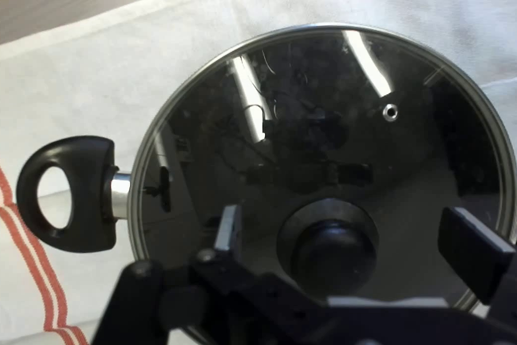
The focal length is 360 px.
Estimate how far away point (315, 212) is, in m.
0.201
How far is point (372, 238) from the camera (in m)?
0.193
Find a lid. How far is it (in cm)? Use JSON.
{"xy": [330, 129], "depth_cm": 20.5}
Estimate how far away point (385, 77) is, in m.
0.198
